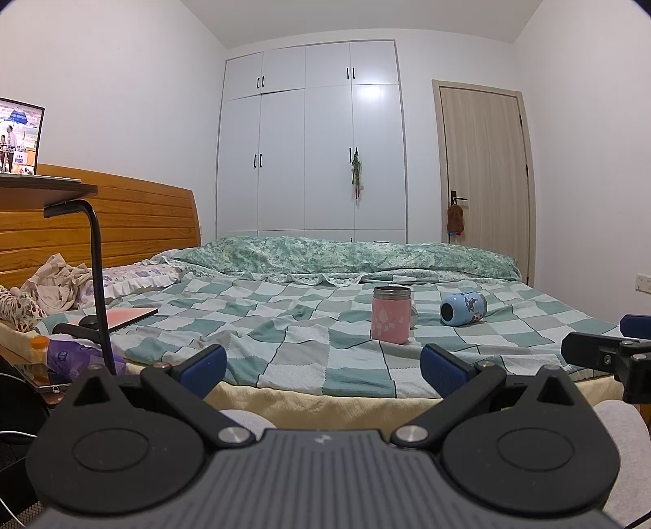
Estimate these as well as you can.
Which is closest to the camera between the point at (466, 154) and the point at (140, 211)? point at (140, 211)
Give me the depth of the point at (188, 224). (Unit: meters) 2.11
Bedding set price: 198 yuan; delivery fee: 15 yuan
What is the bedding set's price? 198 yuan
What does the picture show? A bedroom with a checked bed, two cups on it, a white wardrobe and a wooden door, seen past a dark robot gripper.
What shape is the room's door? The door is a tall rectangle.
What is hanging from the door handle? A small brown item is hanging from the door handle.
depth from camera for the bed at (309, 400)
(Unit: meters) 0.37
